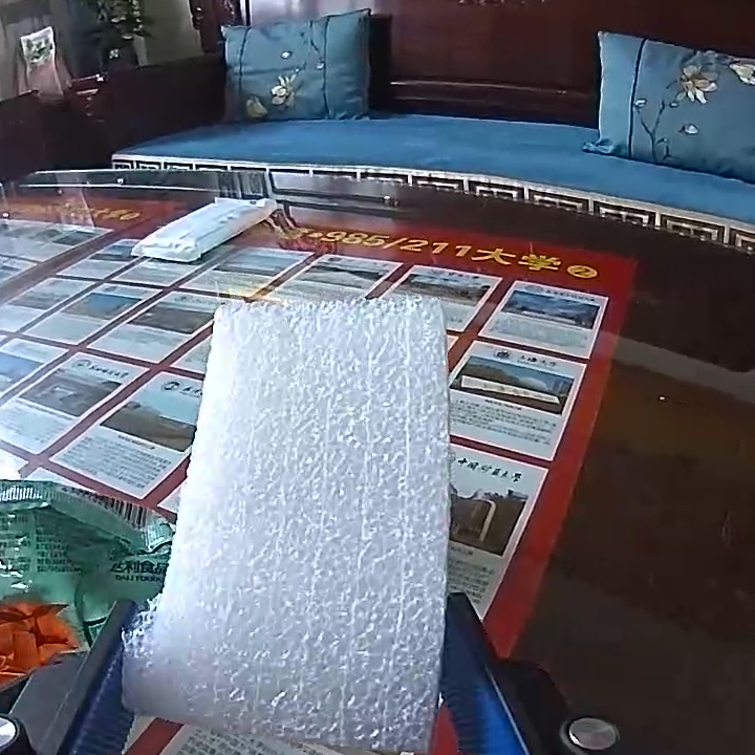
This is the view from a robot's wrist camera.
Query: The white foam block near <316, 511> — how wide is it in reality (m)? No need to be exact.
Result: approximately 0.05 metres
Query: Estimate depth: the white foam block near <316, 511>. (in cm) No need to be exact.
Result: approximately 11 centimetres
